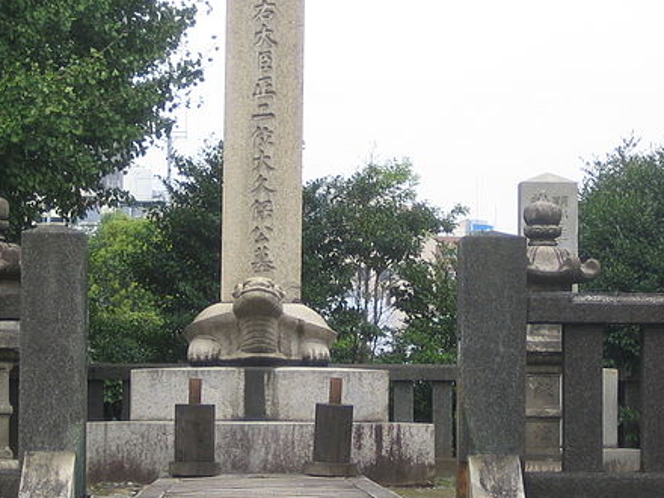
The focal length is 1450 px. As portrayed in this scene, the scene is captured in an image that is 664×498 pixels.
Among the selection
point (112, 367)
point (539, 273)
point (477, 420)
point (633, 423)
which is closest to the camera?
point (477, 420)

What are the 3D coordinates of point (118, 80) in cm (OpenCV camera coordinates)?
(-278, -219, 1896)

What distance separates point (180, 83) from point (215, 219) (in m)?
4.26

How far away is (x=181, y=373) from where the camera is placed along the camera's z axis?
44.0ft

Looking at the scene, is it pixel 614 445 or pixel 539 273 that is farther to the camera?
pixel 614 445

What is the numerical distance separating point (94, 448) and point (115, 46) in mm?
8010

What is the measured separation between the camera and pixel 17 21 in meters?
18.0

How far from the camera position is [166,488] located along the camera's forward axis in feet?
33.0

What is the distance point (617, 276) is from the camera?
2731 centimetres

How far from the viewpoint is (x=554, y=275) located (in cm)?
1190

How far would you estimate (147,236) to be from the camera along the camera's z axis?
29.0 meters

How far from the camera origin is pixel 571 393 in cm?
778

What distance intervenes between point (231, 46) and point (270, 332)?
128 inches

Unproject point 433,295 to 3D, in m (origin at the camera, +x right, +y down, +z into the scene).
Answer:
(2.02, 0.92, 28.98)

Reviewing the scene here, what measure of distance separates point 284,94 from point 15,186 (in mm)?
4254

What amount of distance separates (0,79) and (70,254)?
9922 millimetres

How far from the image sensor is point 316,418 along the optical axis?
39.1 ft

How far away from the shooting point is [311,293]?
84.0 ft

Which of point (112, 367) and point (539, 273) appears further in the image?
point (112, 367)

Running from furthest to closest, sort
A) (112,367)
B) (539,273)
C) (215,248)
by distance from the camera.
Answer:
1. (215,248)
2. (112,367)
3. (539,273)

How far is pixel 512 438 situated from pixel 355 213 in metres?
23.4

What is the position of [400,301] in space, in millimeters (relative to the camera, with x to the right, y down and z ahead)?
(1430, 1087, 30330)

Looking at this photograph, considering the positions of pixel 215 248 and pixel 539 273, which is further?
pixel 215 248
